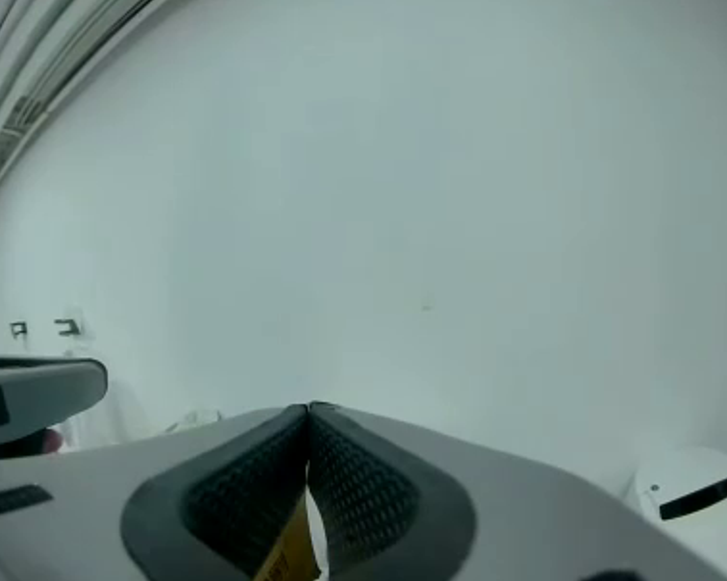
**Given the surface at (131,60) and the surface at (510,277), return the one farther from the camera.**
The surface at (131,60).

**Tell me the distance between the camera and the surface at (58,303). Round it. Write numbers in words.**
One hundred fifteen centimetres.

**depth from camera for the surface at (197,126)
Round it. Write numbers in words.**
Eighty-three centimetres.

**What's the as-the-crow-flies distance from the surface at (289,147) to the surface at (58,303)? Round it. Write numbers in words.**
One hundred sixty-eight centimetres.

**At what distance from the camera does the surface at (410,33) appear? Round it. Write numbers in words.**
Sixty-six centimetres.

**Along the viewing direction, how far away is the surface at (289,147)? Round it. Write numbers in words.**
Seventy-seven centimetres.

